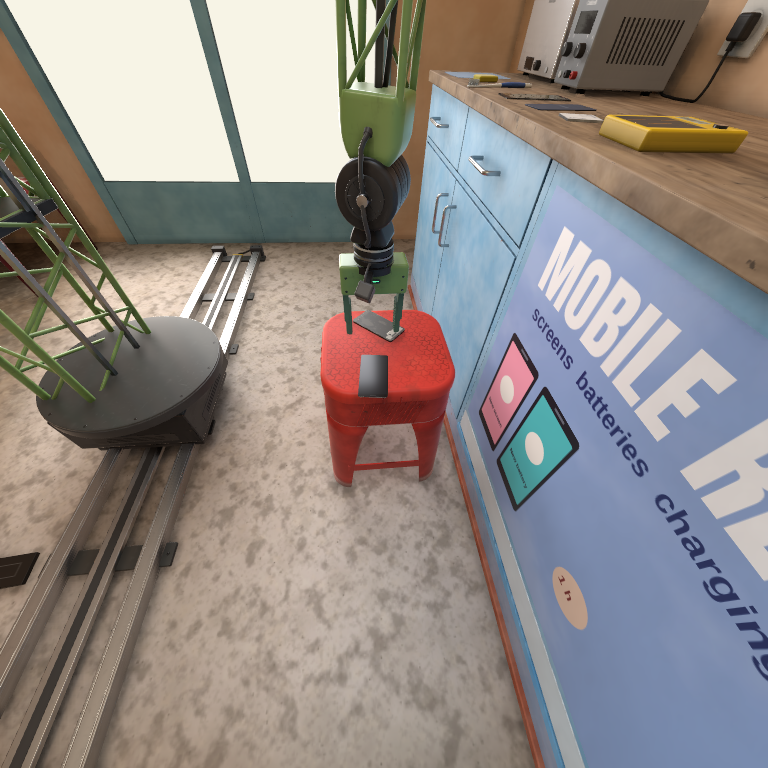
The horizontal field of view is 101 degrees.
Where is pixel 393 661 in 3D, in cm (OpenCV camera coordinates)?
(2.2, 65.0, 73.0)

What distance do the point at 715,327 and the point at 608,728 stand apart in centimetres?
56.8

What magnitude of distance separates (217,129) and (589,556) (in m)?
2.31

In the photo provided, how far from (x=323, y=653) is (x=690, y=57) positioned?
66.70 inches

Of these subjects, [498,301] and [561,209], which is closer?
[561,209]

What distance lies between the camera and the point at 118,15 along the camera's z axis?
4.372 feet

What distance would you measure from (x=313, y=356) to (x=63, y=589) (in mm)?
1013

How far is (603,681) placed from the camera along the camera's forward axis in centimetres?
45.1

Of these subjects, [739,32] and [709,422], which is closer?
[709,422]

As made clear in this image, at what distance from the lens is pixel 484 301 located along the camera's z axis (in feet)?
2.58

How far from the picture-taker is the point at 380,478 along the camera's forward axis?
1024 mm

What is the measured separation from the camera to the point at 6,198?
2.393ft

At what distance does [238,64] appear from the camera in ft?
4.83

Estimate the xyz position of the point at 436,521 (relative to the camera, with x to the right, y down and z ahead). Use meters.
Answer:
(0.158, 0.415, 0.941)

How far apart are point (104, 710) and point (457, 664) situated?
752 mm

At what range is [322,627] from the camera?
0.77 m

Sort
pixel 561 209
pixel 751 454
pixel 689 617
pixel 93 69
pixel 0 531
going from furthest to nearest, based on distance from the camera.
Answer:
1. pixel 93 69
2. pixel 0 531
3. pixel 561 209
4. pixel 689 617
5. pixel 751 454

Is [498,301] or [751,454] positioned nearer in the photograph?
[751,454]

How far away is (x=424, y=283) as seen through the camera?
1.42 m

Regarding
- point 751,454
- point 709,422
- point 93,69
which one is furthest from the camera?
point 93,69

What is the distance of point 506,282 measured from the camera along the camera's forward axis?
67.4cm

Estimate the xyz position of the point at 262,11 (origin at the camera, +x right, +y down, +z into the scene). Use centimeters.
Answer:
(-53.1, -162.8, 136.2)

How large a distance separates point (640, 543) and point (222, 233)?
2417 millimetres
